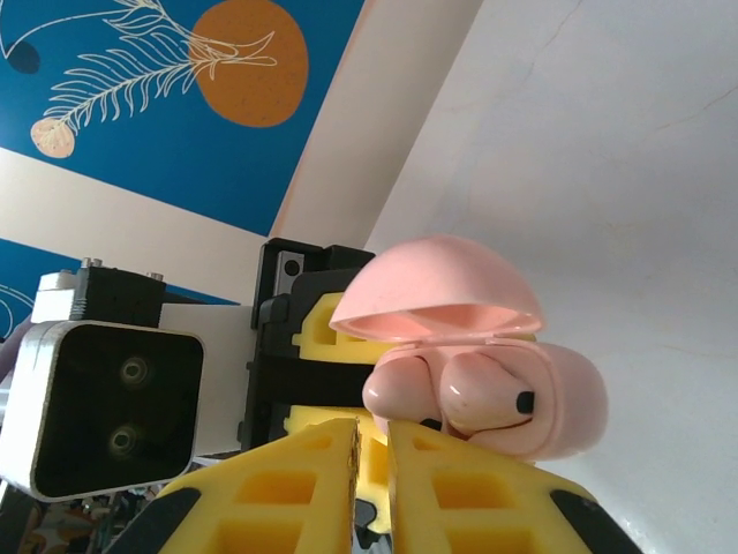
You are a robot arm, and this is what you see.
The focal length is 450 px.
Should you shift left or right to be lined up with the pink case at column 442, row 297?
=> Right, as far as I can tell.
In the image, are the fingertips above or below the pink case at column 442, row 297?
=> In the image, the fingertips are below the pink case at column 442, row 297.
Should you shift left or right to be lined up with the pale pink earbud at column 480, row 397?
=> Right, as far as I can tell.
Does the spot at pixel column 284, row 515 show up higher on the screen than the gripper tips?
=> No.
